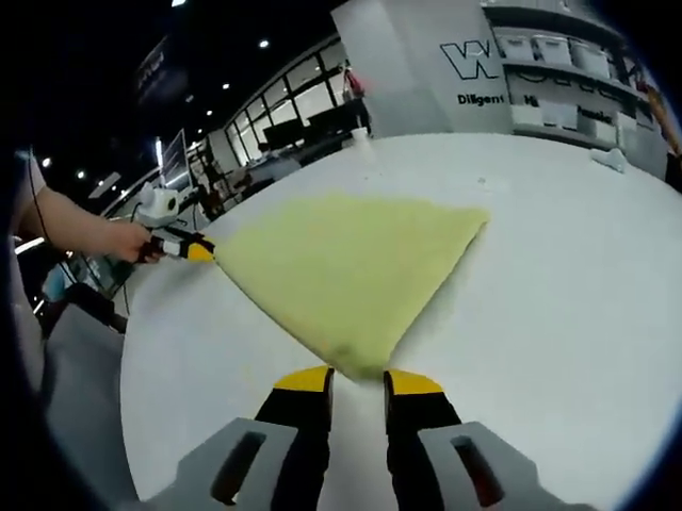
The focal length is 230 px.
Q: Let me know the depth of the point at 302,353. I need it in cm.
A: 14.8 cm
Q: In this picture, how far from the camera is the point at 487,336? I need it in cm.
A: 11.8 cm
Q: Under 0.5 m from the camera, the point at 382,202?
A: Yes
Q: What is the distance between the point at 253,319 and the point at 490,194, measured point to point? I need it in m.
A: 0.321 m
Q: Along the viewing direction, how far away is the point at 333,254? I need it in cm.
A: 22.3 cm
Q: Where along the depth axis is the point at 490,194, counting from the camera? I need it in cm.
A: 25.4 cm
